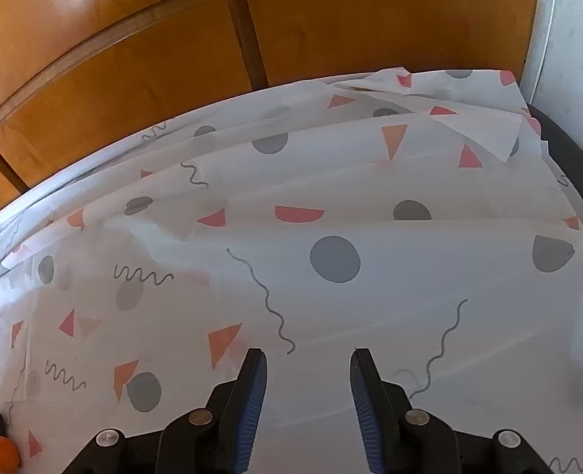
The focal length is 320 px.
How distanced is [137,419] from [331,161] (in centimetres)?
24.8

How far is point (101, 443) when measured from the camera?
57 mm

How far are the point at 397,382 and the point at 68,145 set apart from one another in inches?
17.53

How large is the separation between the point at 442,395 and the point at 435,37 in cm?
37.8

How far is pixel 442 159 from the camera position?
246mm

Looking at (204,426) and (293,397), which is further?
(293,397)

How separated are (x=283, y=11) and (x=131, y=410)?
38.2 cm

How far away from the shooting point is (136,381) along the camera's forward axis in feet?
0.623

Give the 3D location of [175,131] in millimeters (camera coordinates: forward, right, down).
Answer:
(334, -134, -125)

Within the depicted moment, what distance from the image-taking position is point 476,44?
300mm

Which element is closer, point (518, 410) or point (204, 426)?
point (204, 426)

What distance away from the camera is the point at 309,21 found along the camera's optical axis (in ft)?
0.918

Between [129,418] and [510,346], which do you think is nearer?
[510,346]

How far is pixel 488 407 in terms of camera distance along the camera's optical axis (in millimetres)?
137

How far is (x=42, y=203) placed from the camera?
0.325m

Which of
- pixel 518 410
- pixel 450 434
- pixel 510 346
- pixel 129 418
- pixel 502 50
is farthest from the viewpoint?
pixel 502 50

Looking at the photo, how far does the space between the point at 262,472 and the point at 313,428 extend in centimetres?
4.1

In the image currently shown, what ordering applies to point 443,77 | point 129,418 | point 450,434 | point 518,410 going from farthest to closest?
point 443,77, point 129,418, point 518,410, point 450,434

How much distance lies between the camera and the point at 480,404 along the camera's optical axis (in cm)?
13.9

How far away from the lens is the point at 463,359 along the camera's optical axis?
157mm

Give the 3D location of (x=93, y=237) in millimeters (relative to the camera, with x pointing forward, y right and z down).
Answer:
(269, -197, -5)

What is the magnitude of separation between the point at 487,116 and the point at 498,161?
46 mm

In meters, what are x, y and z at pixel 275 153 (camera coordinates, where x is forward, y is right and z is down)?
(0.253, -0.014, -0.069)
